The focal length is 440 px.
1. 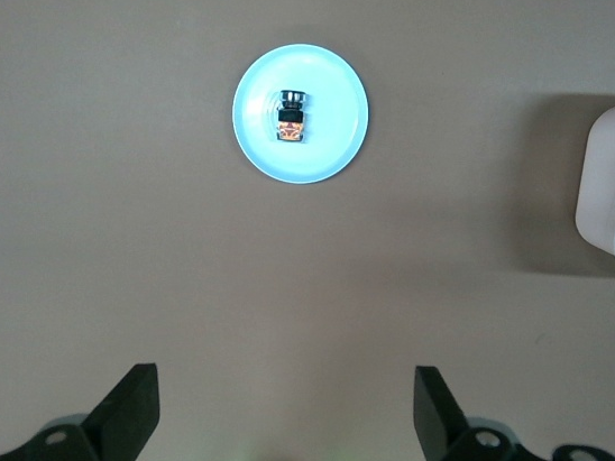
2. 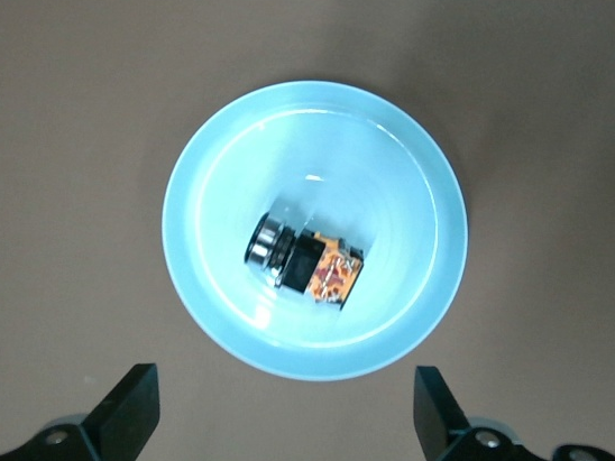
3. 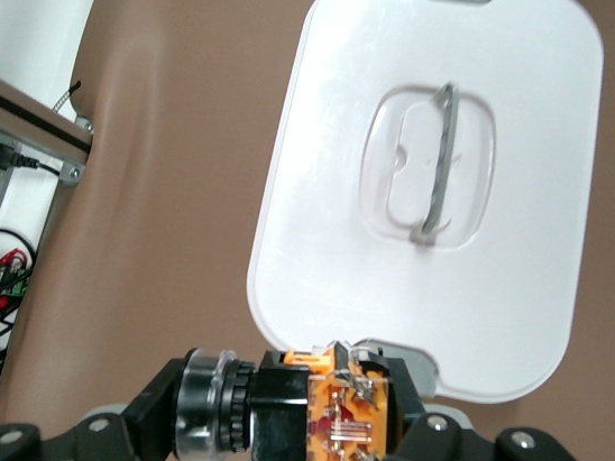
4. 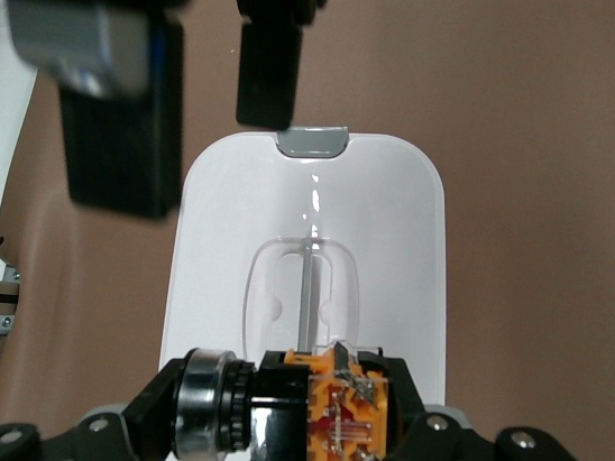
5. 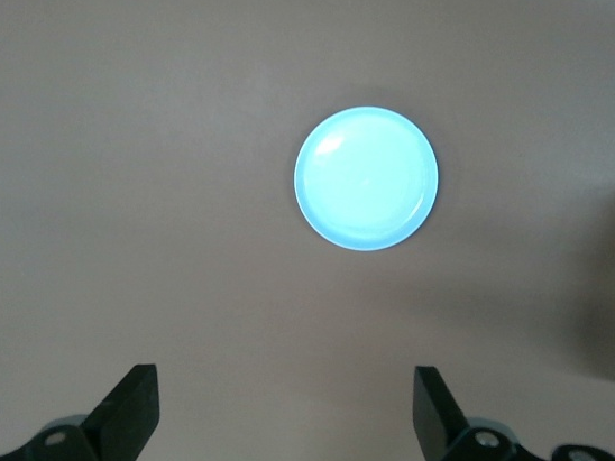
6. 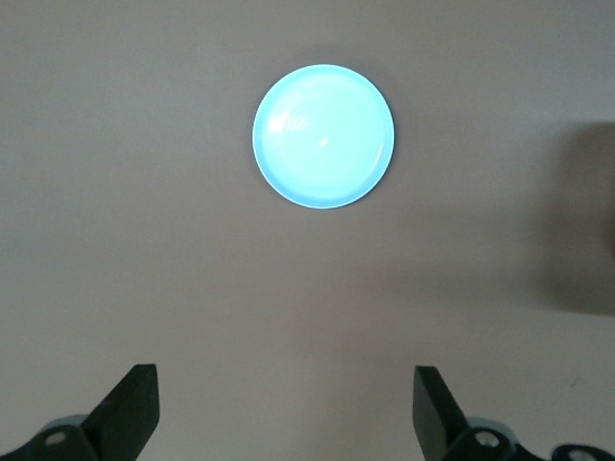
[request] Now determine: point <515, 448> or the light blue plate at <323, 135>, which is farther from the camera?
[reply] The light blue plate at <323, 135>.
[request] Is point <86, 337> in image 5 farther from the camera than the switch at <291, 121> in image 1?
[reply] Yes.
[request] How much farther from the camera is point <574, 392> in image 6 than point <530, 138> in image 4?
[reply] 8.3 centimetres.
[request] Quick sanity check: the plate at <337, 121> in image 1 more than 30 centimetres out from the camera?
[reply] Yes.
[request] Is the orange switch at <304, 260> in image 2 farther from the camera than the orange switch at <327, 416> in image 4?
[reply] Yes.
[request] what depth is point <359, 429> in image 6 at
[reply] 65.3 centimetres.
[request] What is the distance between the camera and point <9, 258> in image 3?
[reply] 54.6 centimetres.
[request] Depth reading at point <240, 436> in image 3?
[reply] 12.6 centimetres.
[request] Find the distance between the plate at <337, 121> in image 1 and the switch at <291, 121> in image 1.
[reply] 6.8 centimetres.
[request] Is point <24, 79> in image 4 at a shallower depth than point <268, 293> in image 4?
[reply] No.
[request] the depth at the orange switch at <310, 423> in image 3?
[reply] 12.5 centimetres.
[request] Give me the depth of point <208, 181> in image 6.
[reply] 60.9 centimetres.
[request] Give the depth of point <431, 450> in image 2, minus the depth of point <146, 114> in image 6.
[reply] -47.5 centimetres.
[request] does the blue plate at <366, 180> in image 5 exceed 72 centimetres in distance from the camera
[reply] No.
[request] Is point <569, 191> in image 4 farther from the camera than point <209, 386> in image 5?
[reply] No.
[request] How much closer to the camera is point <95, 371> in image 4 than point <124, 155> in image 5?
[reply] 9.5 centimetres.
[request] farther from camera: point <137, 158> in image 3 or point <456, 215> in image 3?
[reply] Point <137, 158> in image 3.
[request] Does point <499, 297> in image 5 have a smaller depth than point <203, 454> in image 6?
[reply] Yes.
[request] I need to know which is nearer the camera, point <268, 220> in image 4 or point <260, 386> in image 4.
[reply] Point <260, 386> in image 4.
